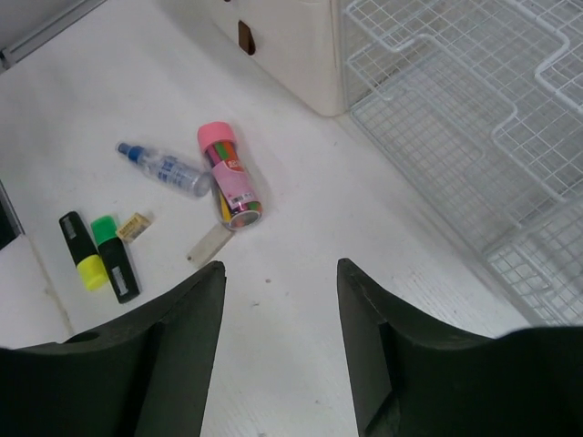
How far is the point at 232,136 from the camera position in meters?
0.408

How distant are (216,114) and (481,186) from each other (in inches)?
12.66

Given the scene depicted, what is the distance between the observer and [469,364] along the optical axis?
1.68 inches

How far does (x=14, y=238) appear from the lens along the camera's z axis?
1.456 feet

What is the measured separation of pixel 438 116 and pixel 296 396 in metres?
0.332

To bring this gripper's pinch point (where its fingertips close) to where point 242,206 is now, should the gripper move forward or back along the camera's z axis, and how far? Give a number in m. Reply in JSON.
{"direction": "forward", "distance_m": 0.211}

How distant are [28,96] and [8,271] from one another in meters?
0.268

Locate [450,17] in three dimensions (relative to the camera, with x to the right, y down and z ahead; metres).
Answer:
(0.185, -0.239, 0.418)

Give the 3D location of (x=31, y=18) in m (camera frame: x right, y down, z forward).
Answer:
(-0.450, -0.348, 0.613)

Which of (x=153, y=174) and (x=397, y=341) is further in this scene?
(x=153, y=174)

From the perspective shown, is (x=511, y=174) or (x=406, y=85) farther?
(x=406, y=85)

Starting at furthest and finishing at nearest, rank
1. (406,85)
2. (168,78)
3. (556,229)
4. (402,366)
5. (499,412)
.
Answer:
(168,78), (406,85), (556,229), (402,366), (499,412)

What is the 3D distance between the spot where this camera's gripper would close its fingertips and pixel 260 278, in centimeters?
23.4

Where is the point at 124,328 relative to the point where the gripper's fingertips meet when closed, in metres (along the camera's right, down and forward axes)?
(-0.033, 0.005, -0.068)

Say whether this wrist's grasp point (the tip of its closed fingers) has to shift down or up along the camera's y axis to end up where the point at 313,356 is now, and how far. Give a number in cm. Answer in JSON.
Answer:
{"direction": "down", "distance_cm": 11.0}

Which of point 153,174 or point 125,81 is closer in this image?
point 153,174

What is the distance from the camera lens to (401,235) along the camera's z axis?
368 millimetres

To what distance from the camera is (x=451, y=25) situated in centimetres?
42.2

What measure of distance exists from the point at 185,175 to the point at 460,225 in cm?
29.9

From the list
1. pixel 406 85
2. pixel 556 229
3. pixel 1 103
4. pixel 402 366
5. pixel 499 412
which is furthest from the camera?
pixel 1 103

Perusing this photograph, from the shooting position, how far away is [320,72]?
0.355 meters

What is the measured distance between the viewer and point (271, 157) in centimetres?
42.3

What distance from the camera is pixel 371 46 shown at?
1.145ft

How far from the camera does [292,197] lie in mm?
402

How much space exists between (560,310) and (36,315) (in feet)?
1.769

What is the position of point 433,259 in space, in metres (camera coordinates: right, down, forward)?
(0.138, 0.038, 0.355)

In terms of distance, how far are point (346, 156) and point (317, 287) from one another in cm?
15.1
